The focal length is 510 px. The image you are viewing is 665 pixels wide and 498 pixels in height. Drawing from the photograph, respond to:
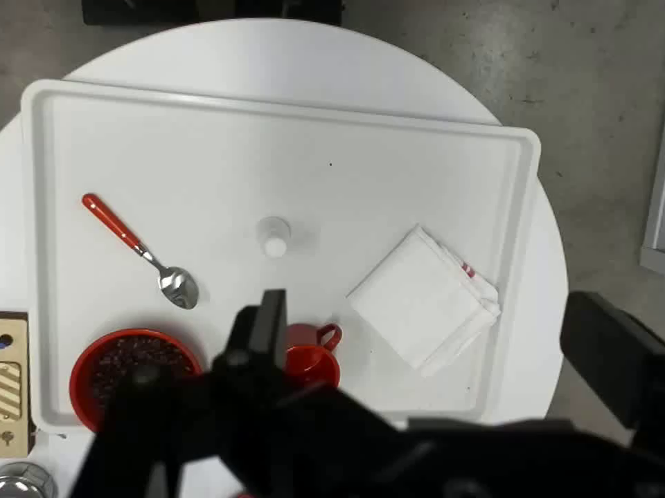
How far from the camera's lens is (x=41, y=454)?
691 mm

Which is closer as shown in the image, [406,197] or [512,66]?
[406,197]

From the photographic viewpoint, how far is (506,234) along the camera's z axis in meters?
0.72

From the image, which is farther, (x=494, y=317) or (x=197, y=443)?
(x=494, y=317)

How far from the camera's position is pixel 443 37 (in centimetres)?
135.9

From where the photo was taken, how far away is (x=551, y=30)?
1.40 meters

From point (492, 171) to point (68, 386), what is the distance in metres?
0.65

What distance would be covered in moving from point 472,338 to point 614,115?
1.12 meters

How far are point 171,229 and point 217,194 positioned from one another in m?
0.07

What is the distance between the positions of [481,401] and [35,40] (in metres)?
1.24

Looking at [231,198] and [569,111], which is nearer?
[231,198]

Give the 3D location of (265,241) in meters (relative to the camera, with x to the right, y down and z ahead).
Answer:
(-0.078, -0.008, 0.593)

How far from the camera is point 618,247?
1575mm

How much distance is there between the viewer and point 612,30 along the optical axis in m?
1.43

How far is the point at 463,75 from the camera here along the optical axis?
1389 millimetres

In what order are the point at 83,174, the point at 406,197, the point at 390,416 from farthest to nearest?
1. the point at 390,416
2. the point at 406,197
3. the point at 83,174

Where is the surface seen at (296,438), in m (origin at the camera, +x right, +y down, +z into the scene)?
(-0.006, 0.034, 0.090)

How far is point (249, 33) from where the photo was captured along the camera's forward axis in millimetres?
622

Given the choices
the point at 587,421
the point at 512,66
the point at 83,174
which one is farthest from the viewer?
the point at 587,421

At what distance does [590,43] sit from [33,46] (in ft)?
4.72

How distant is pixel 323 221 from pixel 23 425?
47.7 cm

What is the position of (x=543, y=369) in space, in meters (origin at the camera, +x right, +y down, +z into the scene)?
(0.326, 0.187, 0.788)

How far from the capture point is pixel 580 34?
1413 millimetres
